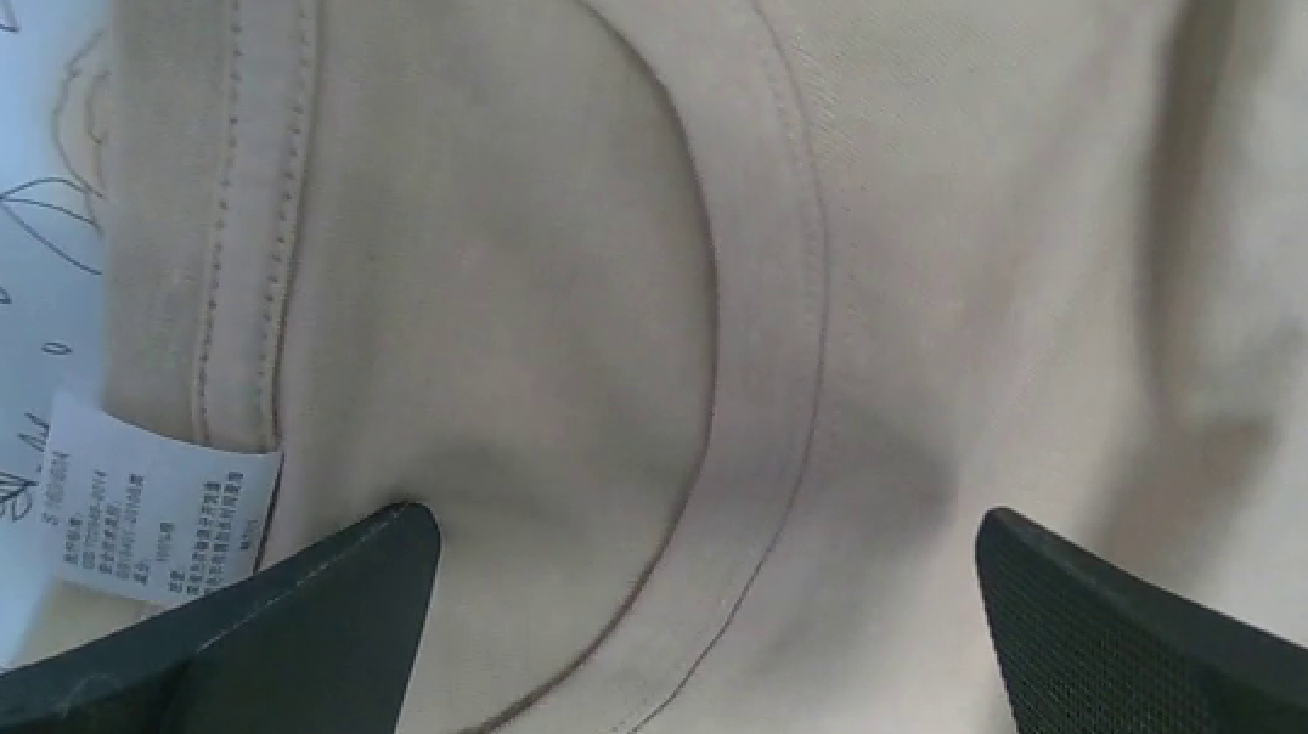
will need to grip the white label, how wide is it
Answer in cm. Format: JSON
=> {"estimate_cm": 3}
